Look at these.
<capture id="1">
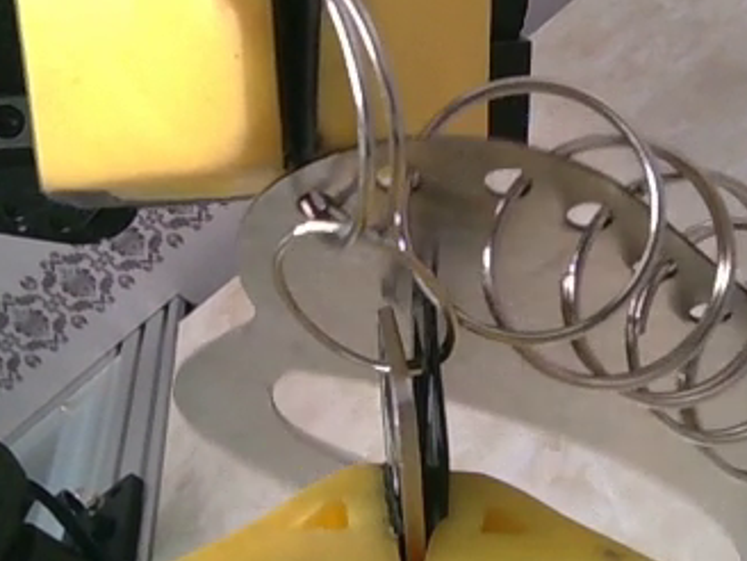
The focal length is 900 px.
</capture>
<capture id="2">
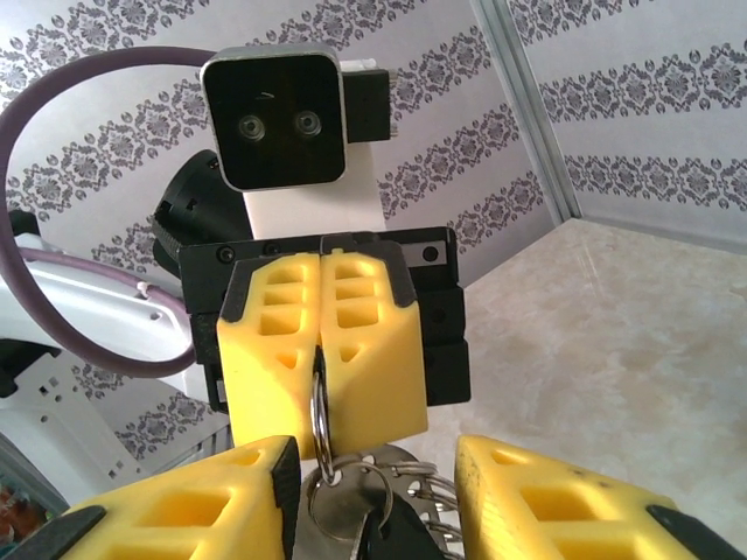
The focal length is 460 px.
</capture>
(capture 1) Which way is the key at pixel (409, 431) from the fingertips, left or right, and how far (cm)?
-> left 0.1 cm
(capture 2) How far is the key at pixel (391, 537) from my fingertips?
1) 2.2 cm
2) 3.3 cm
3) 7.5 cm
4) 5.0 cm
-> 1
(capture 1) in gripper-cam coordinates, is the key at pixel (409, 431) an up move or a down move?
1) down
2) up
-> 2
